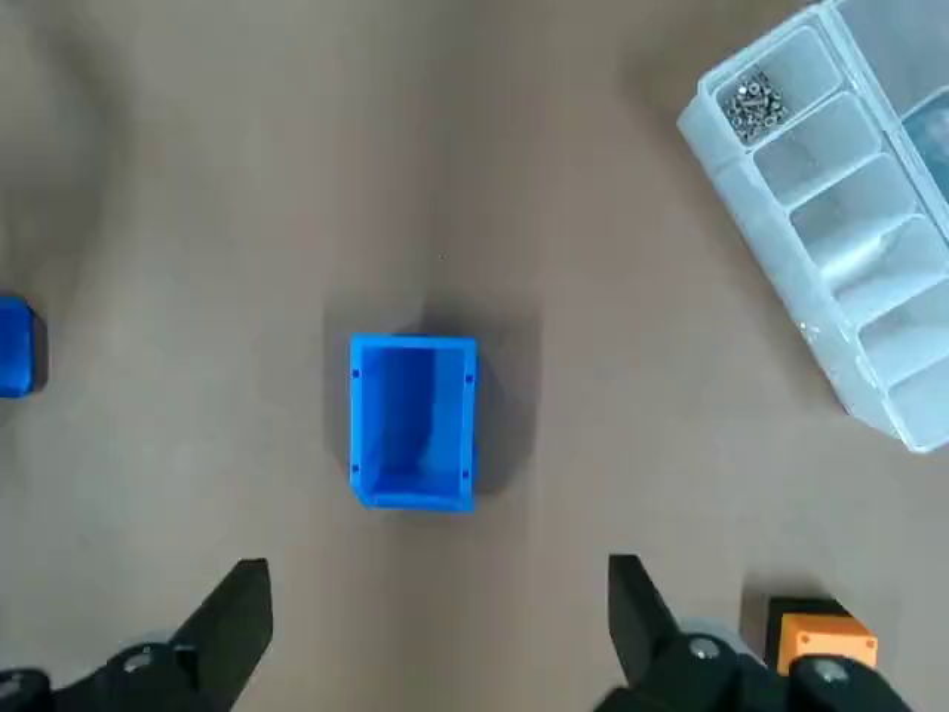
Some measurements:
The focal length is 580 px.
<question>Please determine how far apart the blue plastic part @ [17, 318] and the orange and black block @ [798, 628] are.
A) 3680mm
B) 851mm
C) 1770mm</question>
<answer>B)</answer>
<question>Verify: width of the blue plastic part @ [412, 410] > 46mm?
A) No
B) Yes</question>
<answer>B)</answer>
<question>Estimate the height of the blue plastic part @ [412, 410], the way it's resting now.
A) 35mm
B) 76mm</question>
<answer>B)</answer>
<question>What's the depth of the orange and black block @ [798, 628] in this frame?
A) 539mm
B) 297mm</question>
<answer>A)</answer>
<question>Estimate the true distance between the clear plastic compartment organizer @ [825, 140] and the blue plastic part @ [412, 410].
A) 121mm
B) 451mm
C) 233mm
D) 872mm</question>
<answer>B)</answer>
